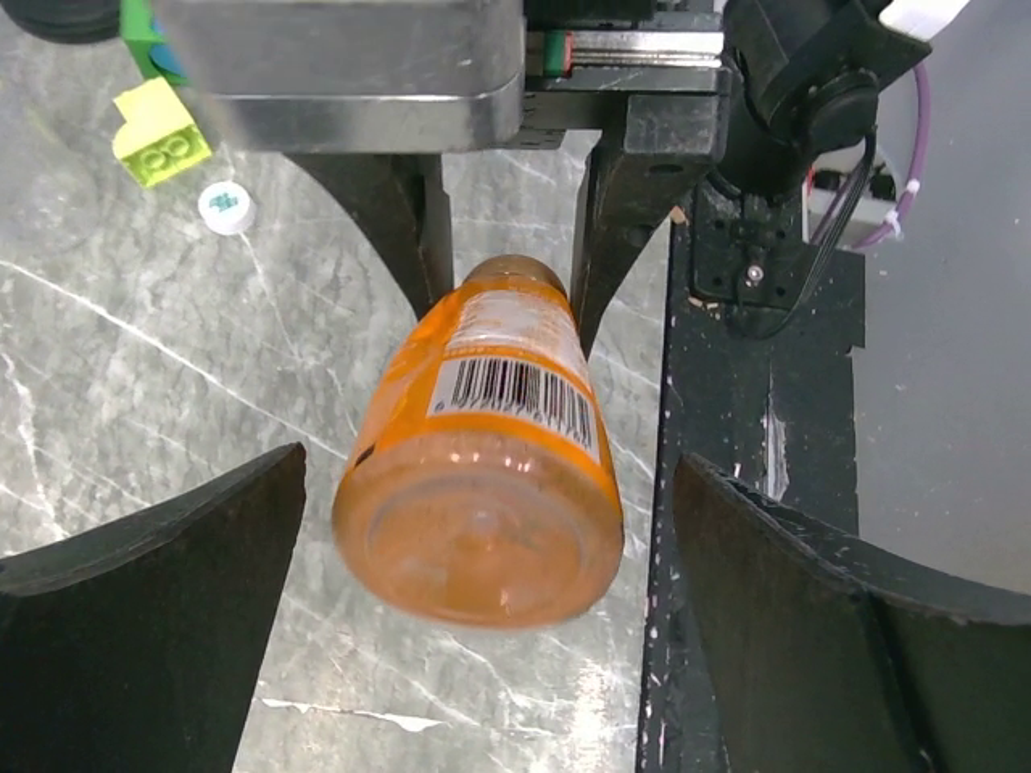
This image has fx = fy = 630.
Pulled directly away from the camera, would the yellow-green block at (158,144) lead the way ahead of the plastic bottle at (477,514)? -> yes
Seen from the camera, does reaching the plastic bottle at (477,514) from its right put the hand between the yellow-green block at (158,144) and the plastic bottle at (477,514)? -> no
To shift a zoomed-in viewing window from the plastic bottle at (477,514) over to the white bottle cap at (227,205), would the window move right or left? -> left
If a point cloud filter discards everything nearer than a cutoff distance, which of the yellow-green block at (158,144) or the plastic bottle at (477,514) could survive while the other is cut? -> the yellow-green block
